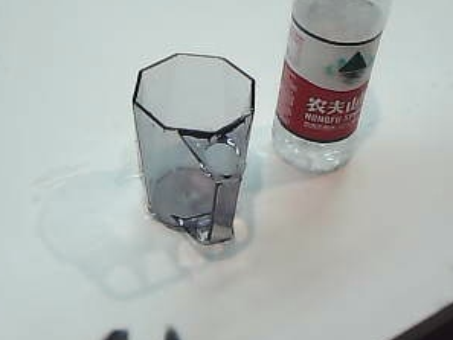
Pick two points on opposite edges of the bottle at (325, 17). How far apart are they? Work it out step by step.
Physical size: about 6.2 cm
Endpoints: (291, 11), (383, 28)
Apparent size = sqrt((383 - 291)^2 + (28 - 11)^2) = 94 px
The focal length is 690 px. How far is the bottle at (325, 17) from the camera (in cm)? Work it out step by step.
Depth = focal length * physical size / apparent size = 690 * 6.2 / 94 = 45.5 cm
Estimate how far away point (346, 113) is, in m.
0.501
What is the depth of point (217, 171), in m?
0.422
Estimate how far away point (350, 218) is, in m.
0.503
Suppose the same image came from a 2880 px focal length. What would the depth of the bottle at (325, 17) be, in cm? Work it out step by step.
Depth = focal length * physical size / apparent size = 2880 * 6.2 / 94 = 190.0 cm
